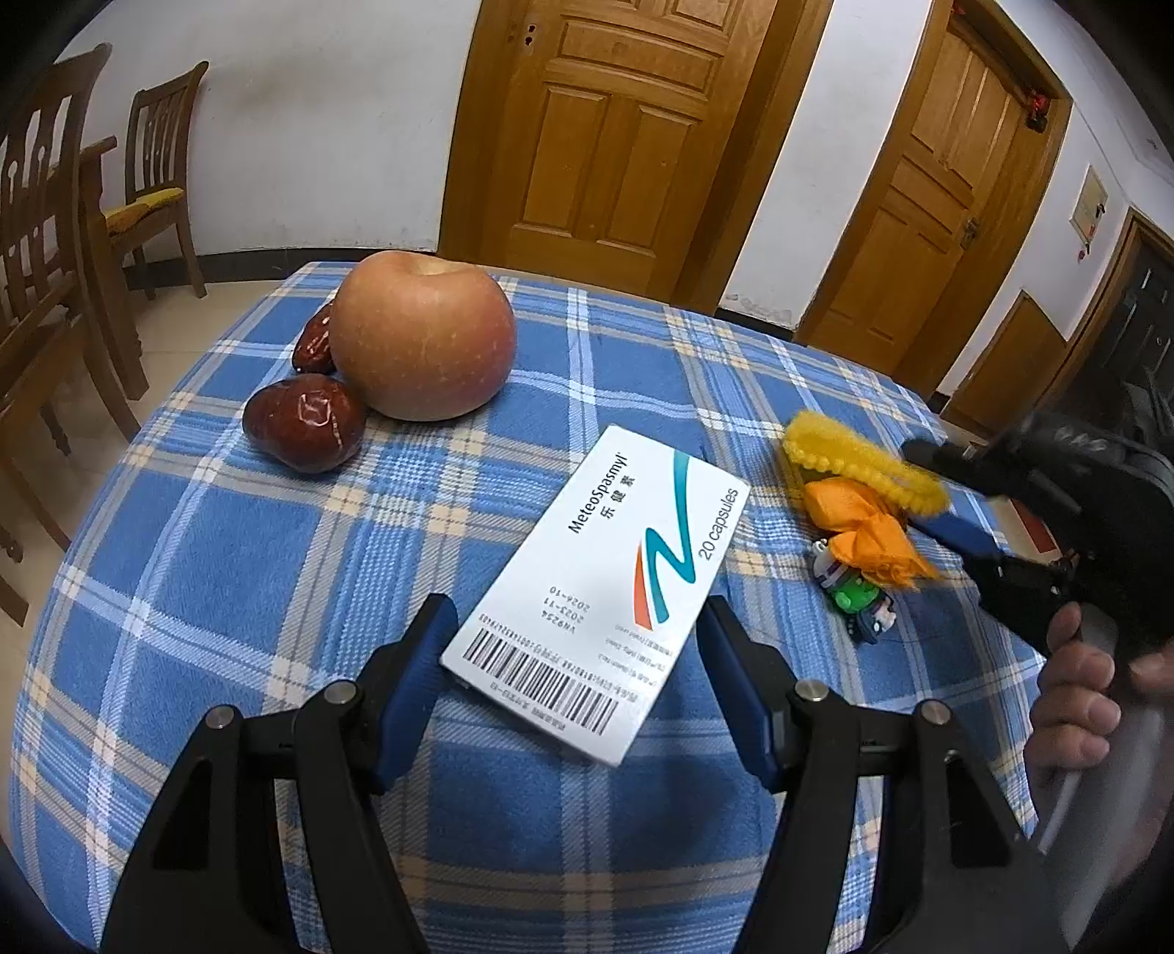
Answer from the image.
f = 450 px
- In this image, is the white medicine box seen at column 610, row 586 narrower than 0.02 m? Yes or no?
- No
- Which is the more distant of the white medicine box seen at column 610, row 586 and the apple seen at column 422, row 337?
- The apple
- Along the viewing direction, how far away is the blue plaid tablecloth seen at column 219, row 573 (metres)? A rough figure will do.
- Approximately 0.11 m
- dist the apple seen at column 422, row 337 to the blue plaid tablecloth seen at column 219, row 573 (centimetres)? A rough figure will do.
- Approximately 11 cm
